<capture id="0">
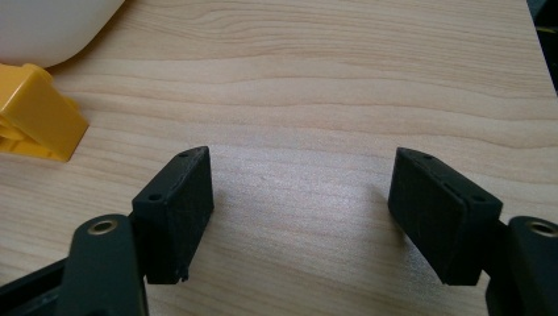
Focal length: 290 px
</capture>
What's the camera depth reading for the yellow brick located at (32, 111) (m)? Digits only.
0.096
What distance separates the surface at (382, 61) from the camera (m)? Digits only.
0.142
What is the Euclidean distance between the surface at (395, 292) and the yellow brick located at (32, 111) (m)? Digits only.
0.135
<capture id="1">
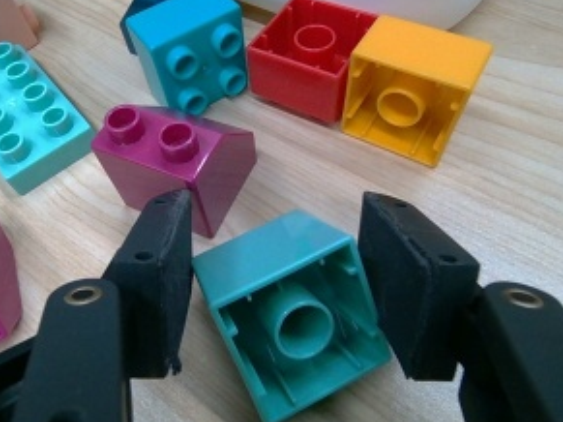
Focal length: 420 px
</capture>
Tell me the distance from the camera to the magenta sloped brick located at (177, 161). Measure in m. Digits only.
0.100
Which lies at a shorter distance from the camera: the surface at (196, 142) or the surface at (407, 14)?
surface at (196, 142)
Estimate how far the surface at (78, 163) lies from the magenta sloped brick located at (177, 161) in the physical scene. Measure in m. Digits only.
0.058
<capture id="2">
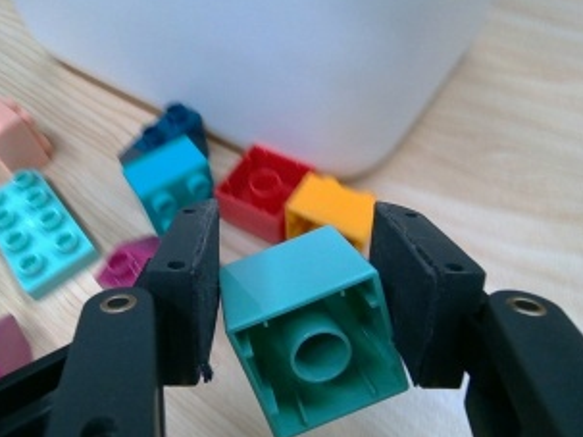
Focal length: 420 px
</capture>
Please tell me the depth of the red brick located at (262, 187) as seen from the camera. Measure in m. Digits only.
0.178
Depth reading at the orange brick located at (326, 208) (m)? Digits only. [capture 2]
0.154
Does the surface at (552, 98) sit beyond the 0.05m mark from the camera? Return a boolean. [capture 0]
True
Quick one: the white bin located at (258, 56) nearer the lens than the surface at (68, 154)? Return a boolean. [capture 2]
True
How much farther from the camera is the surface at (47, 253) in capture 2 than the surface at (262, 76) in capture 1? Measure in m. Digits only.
0.035
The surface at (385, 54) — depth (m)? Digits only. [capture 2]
0.136
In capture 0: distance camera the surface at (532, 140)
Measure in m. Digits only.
0.122
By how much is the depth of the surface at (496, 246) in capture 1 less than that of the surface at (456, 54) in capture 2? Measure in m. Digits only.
0.100
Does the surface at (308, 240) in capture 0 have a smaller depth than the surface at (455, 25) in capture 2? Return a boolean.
True
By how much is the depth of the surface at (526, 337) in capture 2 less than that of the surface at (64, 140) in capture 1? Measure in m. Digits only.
0.066
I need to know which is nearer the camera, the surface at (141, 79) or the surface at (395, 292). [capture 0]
surface at (395, 292)
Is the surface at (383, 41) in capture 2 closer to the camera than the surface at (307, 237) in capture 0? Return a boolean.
False
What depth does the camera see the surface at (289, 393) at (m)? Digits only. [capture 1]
0.085
